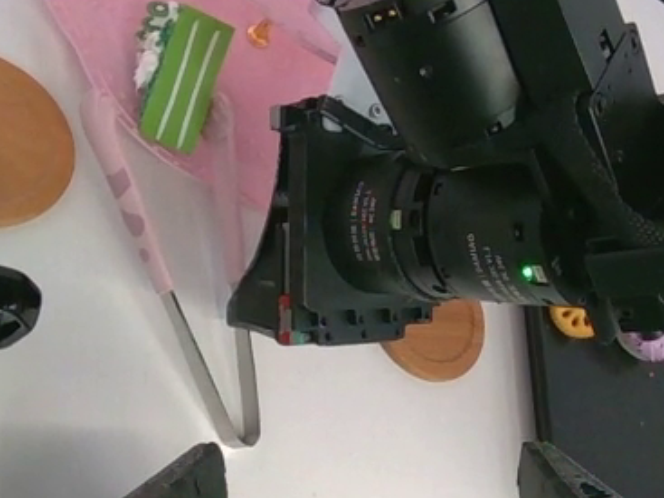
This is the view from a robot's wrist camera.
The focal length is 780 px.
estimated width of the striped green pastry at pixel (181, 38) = 0.039 m
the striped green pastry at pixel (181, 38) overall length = 0.068 m
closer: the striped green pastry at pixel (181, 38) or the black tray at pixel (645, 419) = the striped green pastry
